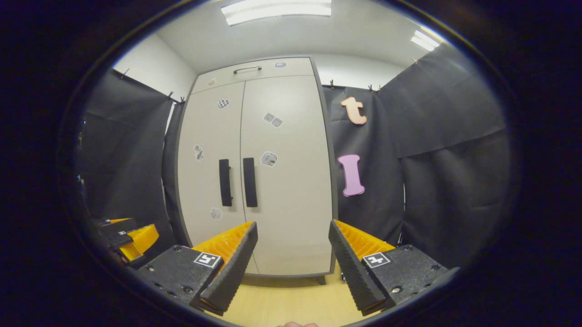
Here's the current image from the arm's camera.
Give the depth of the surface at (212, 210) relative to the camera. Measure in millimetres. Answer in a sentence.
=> The depth of the surface at (212, 210) is 401 mm.
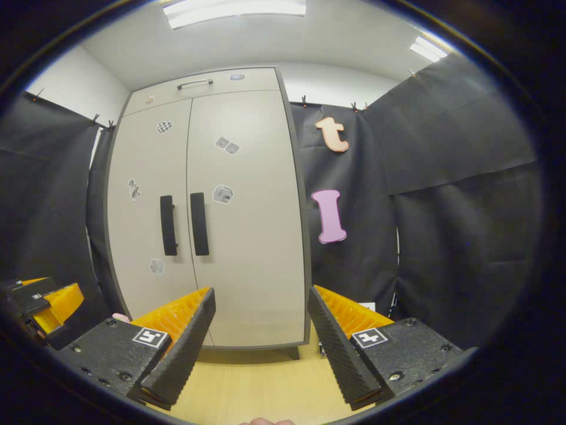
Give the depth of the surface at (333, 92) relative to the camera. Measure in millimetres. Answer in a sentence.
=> The depth of the surface at (333, 92) is 1096 mm.
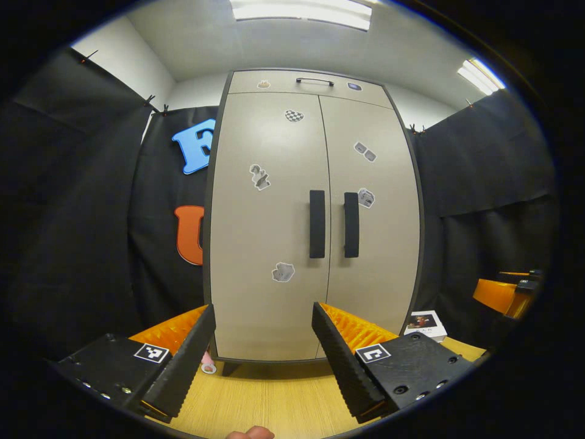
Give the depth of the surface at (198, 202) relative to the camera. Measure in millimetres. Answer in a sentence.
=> The depth of the surface at (198, 202) is 782 mm.
